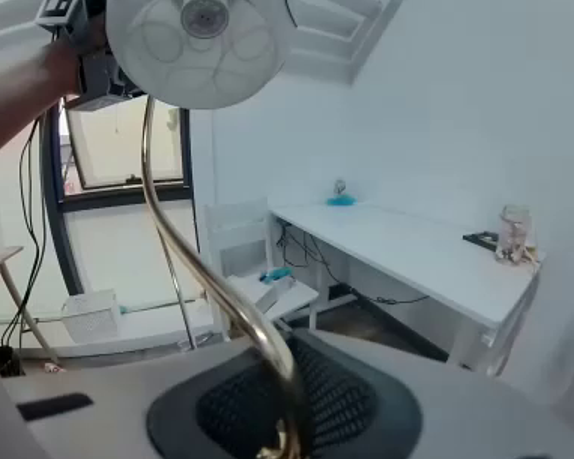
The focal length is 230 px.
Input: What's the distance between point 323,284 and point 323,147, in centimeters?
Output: 90.9 centimeters
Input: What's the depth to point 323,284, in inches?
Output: 59.8 inches
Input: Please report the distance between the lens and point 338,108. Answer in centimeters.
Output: 135.1 centimeters
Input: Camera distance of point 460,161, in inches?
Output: 31.9 inches
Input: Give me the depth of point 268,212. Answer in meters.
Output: 1.252 meters
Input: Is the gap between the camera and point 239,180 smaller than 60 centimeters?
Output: no
